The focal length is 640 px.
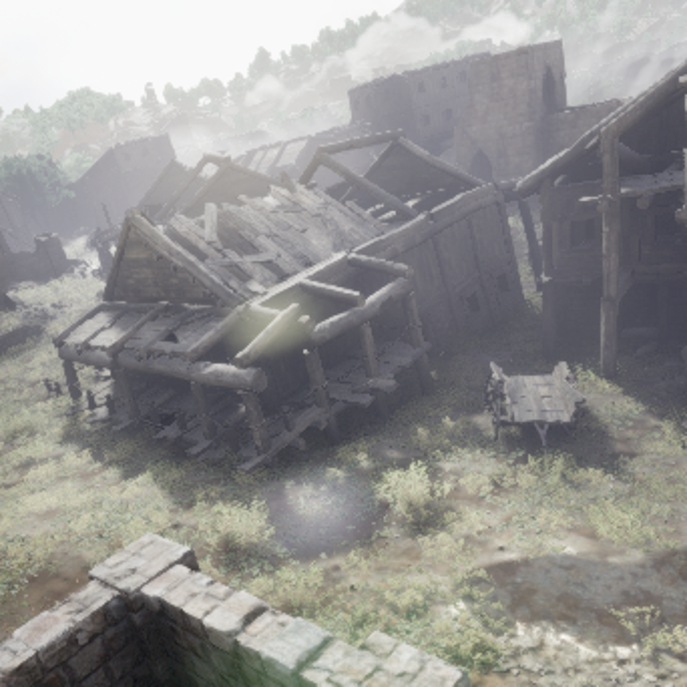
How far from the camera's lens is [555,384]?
18909mm

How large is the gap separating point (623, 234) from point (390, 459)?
10.8 metres

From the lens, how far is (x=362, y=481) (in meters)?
15.7

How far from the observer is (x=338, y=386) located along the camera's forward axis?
20.0 meters

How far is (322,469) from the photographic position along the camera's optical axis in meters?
16.3

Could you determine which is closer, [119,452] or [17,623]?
[17,623]

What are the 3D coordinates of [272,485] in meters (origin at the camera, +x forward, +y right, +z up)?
(15.85, -1.83, -3.61)

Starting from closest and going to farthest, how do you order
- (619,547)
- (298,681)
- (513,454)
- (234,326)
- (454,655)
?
1. (298,681)
2. (454,655)
3. (619,547)
4. (513,454)
5. (234,326)

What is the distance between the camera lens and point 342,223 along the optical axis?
79.2ft

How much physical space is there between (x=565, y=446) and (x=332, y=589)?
774 centimetres

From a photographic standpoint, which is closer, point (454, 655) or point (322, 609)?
point (454, 655)

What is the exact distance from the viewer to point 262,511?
47.4ft

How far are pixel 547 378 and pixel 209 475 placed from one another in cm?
1018

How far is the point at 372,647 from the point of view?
752cm

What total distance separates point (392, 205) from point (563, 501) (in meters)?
14.5

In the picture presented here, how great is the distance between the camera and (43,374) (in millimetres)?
27605

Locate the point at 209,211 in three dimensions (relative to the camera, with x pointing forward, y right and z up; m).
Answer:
(22.77, -4.76, 4.53)

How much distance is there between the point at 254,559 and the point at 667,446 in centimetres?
1066

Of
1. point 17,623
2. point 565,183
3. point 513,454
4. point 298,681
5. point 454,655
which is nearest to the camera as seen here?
point 298,681

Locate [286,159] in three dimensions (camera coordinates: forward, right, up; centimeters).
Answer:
(5502, -498, 1505)

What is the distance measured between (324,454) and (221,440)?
10.4 feet

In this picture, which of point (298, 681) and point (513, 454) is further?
point (513, 454)

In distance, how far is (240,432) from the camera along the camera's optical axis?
18.7 m
